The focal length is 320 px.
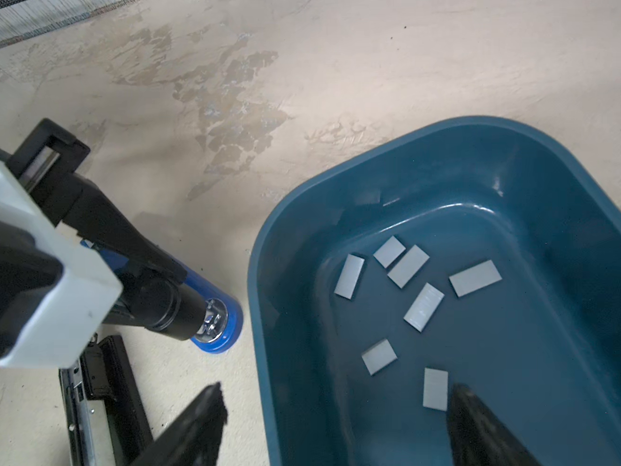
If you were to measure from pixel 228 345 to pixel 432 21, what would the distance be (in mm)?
311

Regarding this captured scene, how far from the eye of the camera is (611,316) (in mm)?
135

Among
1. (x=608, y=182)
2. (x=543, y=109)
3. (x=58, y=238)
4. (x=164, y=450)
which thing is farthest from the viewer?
(x=543, y=109)

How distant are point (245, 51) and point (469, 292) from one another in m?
0.33

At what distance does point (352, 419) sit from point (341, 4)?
36.1 centimetres

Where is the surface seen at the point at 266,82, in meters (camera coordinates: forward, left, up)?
(0.325, 0.043, 0.142)

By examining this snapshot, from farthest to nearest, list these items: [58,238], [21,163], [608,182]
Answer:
[608,182]
[21,163]
[58,238]

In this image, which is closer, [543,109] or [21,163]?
[21,163]

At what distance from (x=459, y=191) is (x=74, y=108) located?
47.4 centimetres

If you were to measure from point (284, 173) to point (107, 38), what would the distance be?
0.40 meters

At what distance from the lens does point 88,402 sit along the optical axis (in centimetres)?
22.1

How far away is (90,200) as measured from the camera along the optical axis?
6.62 inches

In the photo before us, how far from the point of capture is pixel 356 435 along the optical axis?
179mm

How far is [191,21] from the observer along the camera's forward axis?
0.42 meters

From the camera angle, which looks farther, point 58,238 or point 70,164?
point 70,164

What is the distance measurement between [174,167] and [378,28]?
236 millimetres

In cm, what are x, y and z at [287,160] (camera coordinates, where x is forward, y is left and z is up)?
(27.8, 1.9, 5.9)

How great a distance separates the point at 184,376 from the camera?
0.23m

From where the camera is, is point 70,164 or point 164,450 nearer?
point 164,450

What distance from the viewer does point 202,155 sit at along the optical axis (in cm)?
31.5

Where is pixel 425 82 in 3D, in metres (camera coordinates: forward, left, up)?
(0.259, -0.098, 0.119)

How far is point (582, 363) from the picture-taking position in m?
0.15

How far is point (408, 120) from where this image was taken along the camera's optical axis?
25.1 centimetres
